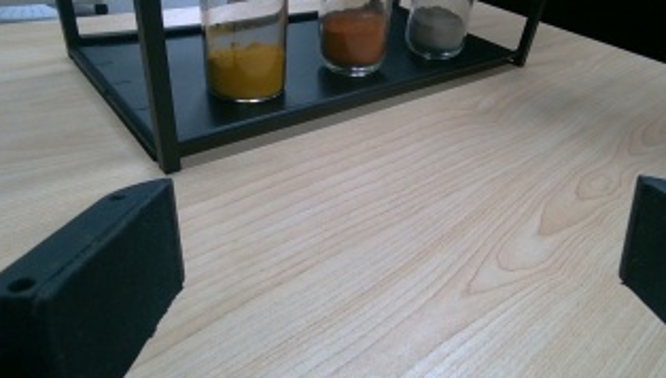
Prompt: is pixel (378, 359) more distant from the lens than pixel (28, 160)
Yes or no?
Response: no

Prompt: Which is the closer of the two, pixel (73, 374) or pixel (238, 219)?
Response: pixel (73, 374)

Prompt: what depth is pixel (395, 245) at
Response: ~27.1 centimetres

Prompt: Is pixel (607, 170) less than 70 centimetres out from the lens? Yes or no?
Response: yes

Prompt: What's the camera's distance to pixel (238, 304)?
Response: ~22.6 centimetres

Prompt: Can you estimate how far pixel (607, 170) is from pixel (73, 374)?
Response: ~40.5 centimetres

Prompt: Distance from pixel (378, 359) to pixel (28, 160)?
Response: ~25.3 centimetres

